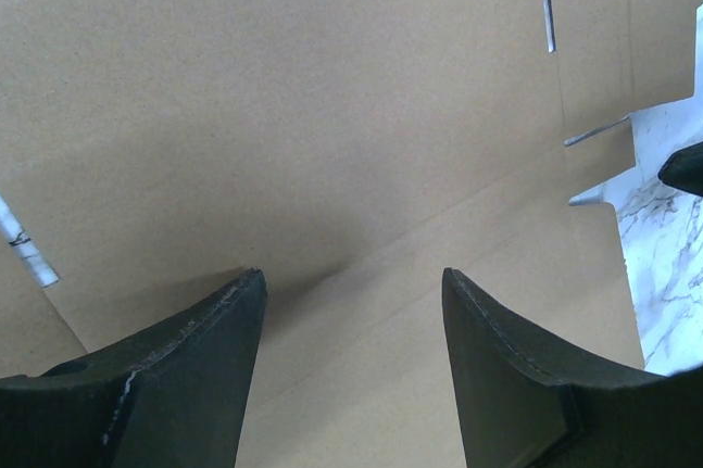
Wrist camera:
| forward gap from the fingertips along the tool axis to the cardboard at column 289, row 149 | 3.1 cm |
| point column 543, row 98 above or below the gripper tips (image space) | above |
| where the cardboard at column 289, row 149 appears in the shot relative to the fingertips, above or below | above |
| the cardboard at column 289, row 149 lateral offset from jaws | 1.9 cm to the left |
